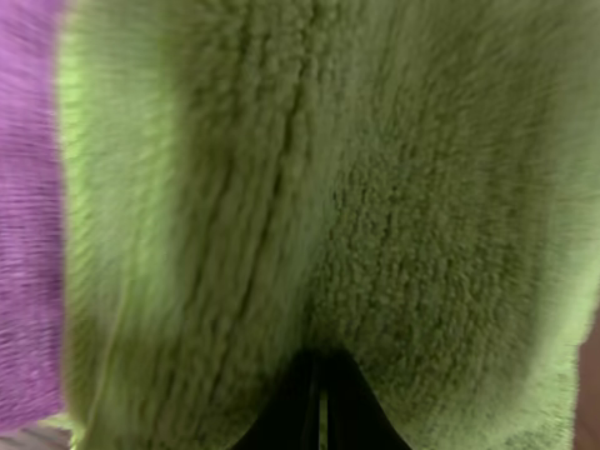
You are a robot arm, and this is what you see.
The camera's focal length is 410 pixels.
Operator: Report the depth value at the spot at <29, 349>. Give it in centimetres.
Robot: 8
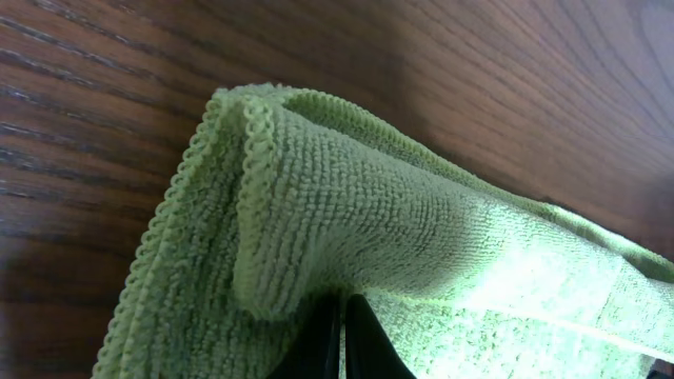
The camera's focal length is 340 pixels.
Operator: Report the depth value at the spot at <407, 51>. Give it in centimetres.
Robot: 11
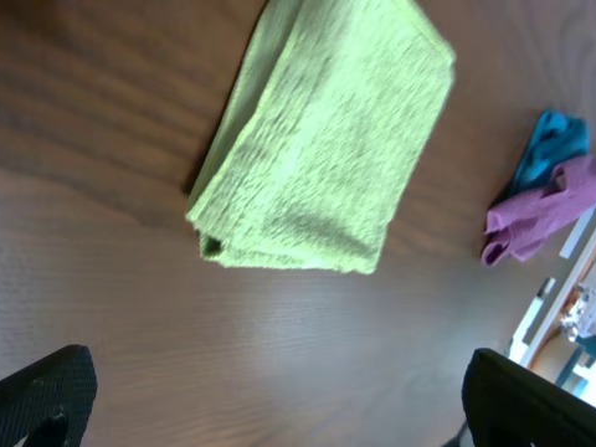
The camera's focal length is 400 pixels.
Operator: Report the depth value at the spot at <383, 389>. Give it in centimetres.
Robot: 50
